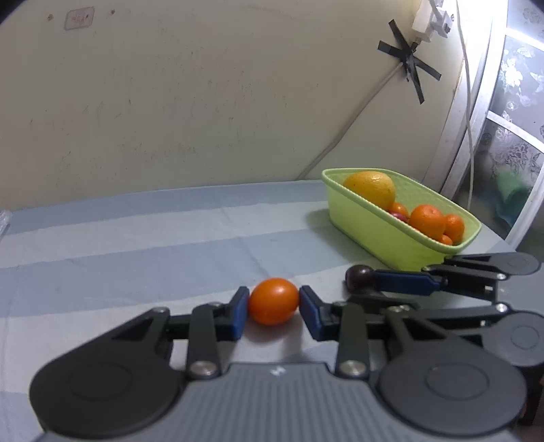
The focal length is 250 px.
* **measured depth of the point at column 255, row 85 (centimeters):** 27.5
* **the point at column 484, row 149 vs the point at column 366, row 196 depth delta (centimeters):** 22.0
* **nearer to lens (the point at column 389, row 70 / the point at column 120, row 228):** point at column 120, row 228
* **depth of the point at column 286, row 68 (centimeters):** 27.8
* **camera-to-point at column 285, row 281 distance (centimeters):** 15.1
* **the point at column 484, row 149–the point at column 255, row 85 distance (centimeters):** 61.1
